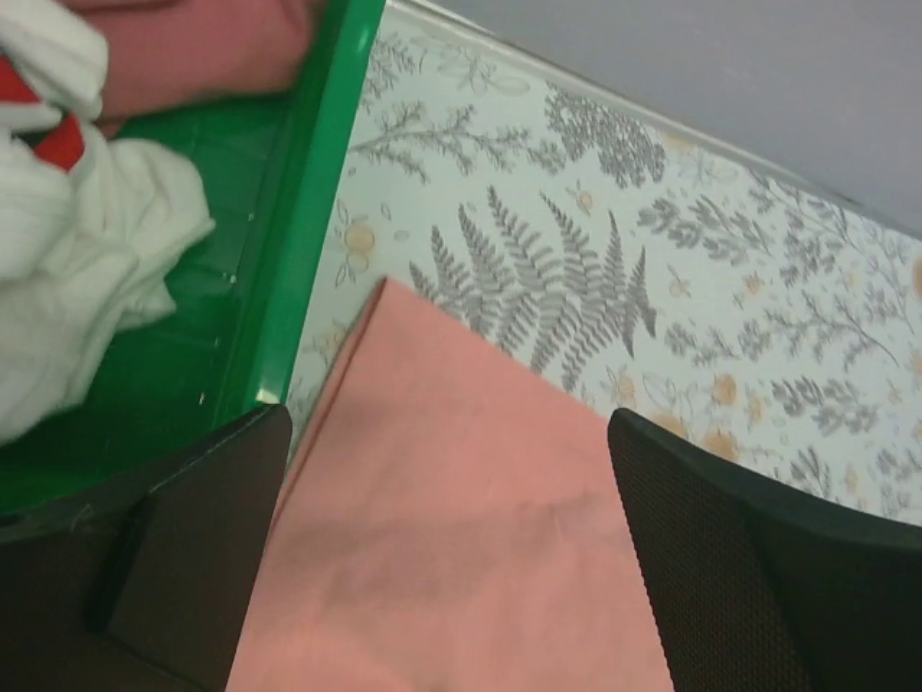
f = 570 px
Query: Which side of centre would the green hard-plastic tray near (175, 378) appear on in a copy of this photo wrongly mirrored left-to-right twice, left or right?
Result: Left
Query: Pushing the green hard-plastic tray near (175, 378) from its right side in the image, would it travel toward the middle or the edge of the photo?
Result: The edge
